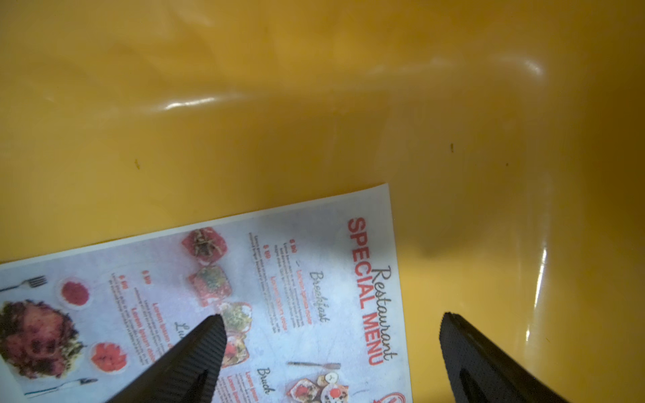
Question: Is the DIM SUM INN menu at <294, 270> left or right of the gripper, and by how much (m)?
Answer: left by 0.018

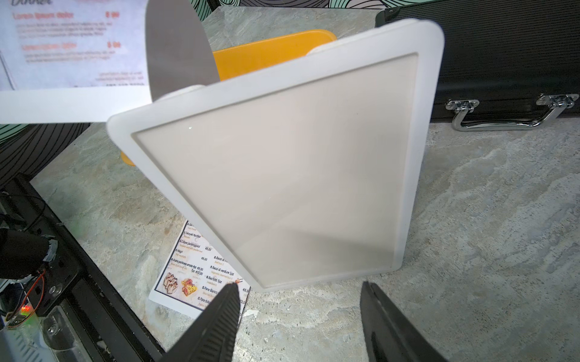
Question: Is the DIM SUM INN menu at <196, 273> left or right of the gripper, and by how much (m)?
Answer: left by 0.133

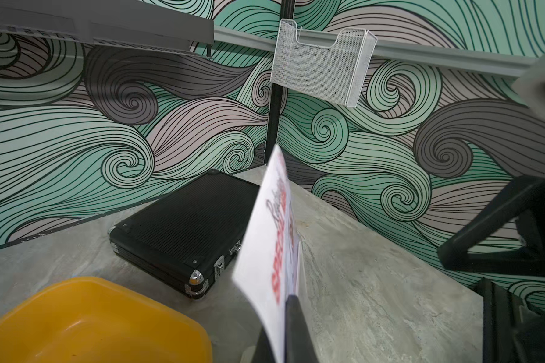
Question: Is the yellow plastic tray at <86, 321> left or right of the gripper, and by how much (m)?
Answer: left by 0.285

